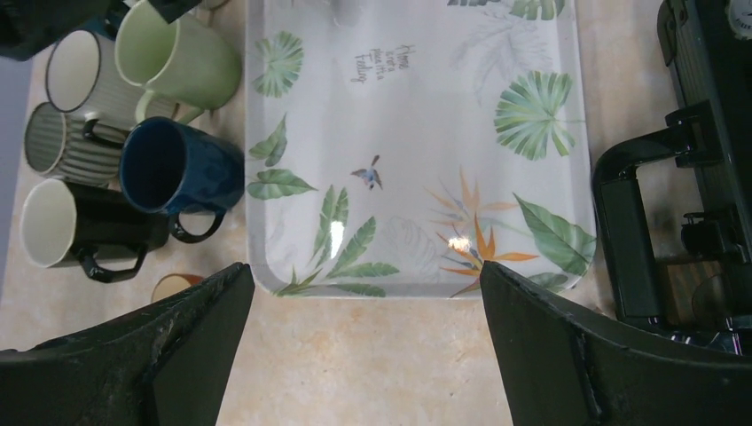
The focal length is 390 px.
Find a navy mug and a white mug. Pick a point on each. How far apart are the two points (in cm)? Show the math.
Navy mug: pixel (165, 175), depth: about 39.0 cm
White mug: pixel (87, 88), depth: about 39.3 cm
Difference in the image plane: about 12.3 cm
Depth difference = 39.3 - 39.0 = 0.3 cm
Distance = sqrt(difference in the image plane^2 + depth difference^2) = sqrt(12.3^2 + 0.3^2) = 12.3 cm
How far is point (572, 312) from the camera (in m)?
0.093
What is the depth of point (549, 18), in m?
0.304
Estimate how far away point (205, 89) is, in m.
0.397
